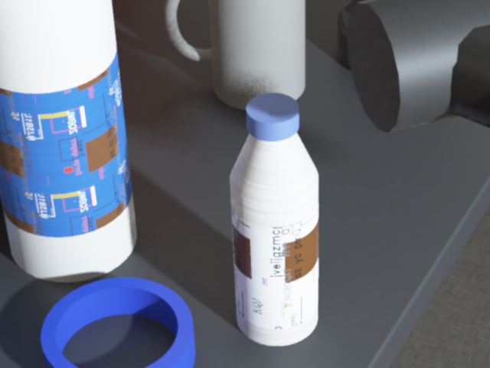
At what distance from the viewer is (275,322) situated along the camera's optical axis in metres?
0.835

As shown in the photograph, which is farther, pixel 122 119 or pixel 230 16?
pixel 230 16

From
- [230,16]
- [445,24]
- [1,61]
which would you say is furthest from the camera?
[230,16]

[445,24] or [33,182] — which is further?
[33,182]

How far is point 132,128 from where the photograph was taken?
103.4cm

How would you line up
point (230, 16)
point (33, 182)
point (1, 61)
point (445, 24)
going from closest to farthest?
point (445, 24) < point (1, 61) < point (33, 182) < point (230, 16)

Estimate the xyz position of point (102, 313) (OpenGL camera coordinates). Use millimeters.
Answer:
(-93, -84, -871)

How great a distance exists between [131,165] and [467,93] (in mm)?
392

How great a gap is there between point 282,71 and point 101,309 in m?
0.262

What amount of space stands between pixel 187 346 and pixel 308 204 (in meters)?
0.117

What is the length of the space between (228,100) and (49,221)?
234 mm

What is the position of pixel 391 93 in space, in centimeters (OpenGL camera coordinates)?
(7.3, 4.5, -66.7)

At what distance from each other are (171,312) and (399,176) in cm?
22.3

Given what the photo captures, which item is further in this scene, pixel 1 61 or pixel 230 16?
pixel 230 16

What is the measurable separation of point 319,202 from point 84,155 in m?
0.196

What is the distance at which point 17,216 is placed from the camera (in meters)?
0.877

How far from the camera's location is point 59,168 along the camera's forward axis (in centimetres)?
84.0

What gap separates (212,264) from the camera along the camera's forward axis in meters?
0.910

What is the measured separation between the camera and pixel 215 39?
1028 millimetres

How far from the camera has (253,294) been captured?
0.826m

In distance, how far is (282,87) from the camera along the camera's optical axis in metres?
1.038

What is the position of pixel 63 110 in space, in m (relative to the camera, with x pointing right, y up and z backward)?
(-0.111, 0.045, -0.813)

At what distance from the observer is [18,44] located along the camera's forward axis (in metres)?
0.782
